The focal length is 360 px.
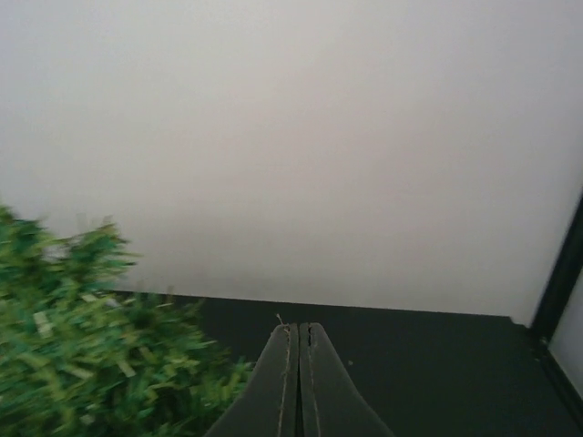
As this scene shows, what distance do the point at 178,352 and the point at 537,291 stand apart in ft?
2.287

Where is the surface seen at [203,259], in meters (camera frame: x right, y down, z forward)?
(-0.169, 0.079, 0.714)

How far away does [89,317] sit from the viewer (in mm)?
158

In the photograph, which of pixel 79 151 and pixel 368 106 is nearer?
pixel 368 106

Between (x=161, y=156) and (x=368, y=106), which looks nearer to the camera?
(x=368, y=106)

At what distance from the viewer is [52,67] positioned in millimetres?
574

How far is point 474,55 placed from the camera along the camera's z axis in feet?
1.609

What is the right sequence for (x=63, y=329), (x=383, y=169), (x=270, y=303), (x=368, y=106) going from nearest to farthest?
(x=63, y=329)
(x=368, y=106)
(x=383, y=169)
(x=270, y=303)

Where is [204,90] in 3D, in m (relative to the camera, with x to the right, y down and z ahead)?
(-0.131, -0.203, 0.560)

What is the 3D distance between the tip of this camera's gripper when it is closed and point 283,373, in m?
0.031

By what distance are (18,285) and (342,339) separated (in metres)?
0.575

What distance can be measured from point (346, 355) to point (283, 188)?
0.309 meters

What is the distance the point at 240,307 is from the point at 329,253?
218mm

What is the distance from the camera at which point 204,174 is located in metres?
0.627

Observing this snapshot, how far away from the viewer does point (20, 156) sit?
659mm

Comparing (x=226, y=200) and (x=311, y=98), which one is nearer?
(x=311, y=98)

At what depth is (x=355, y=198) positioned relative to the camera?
612 mm

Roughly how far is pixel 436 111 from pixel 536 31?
0.152 meters

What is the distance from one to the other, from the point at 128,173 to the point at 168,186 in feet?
0.252

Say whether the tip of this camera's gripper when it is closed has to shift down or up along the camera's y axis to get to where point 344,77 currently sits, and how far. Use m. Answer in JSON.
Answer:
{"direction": "up", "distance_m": 0.243}

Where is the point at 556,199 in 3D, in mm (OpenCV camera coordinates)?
(433, -32, 568)

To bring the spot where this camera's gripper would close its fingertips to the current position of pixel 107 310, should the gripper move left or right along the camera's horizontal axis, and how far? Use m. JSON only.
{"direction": "left", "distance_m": 0.088}

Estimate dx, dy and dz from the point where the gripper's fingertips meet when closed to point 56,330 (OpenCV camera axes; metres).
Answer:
(-0.106, 0.016, 0.061)

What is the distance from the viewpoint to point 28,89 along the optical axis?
597mm

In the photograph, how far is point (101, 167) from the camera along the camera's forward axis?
0.647 meters

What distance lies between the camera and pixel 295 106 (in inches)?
21.77

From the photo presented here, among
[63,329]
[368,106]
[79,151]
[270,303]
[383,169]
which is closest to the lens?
[63,329]
